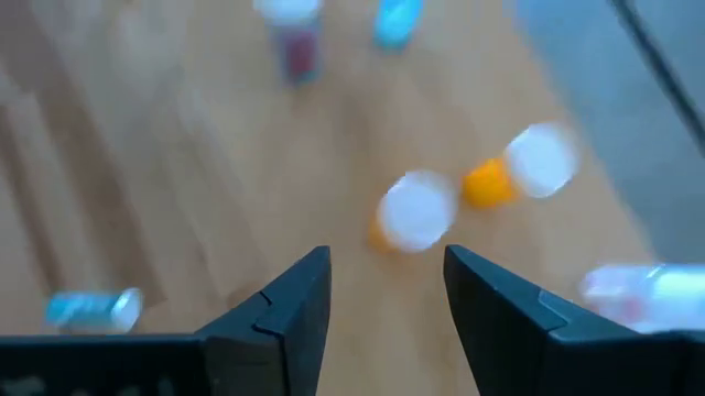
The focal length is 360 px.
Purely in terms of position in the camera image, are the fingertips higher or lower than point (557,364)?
higher
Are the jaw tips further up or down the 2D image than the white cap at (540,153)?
down
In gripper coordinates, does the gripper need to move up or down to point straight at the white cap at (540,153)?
up
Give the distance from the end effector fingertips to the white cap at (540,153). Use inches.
3.1 in
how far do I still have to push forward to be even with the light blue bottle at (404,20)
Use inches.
4.5 in
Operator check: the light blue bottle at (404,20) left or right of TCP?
right
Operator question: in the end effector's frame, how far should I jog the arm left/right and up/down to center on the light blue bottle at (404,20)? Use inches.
right 0.5 in, up 3.1 in
